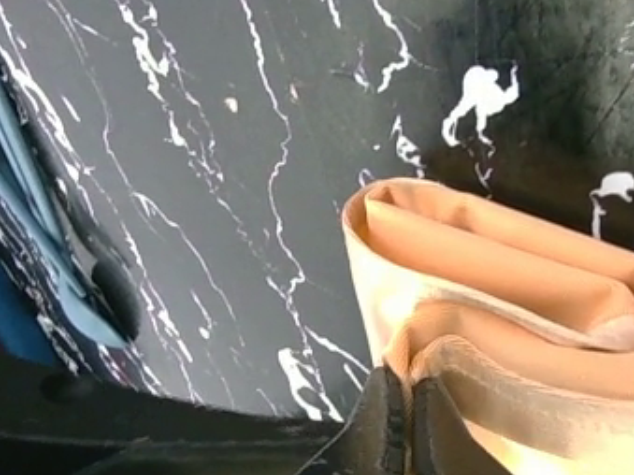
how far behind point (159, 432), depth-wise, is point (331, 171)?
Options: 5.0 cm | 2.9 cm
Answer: 2.9 cm
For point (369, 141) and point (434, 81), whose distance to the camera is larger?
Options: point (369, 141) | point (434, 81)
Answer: point (369, 141)
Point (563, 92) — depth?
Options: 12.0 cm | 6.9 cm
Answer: 12.0 cm
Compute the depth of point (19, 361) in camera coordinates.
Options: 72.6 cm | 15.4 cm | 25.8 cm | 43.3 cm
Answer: 15.4 cm
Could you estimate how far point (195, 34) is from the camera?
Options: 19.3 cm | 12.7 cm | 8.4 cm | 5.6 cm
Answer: 19.3 cm
